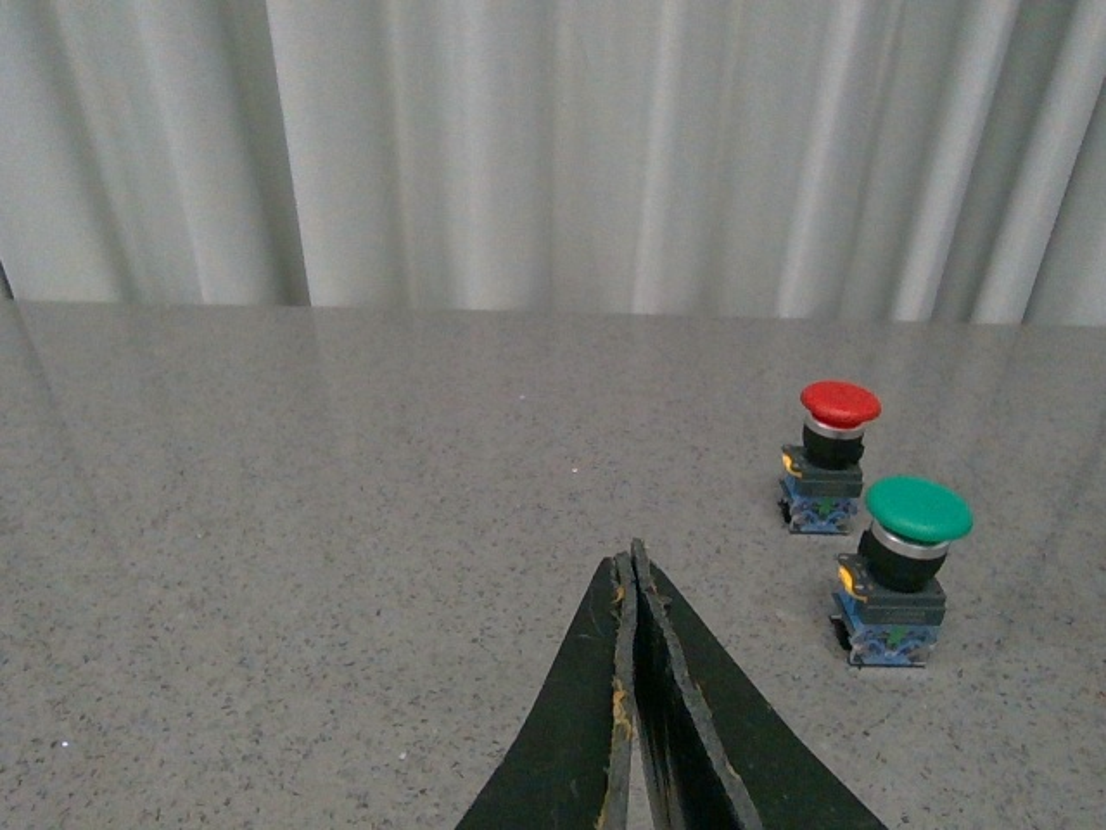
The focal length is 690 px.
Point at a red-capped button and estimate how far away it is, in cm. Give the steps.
Pixel: (839, 405)
Opposite edges: (804, 405), (880, 405)
Apparent span = 880 − 804 = 76 px
Physical span ≈ 3.7 cm
Depth = focal length × physical span / apparent span = 690 × 3.7 / 76 = 33.6 cm
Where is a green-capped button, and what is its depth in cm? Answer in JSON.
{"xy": [923, 510], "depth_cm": 25.9}
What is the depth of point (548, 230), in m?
0.658
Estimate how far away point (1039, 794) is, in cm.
23.8
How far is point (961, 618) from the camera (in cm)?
31.4
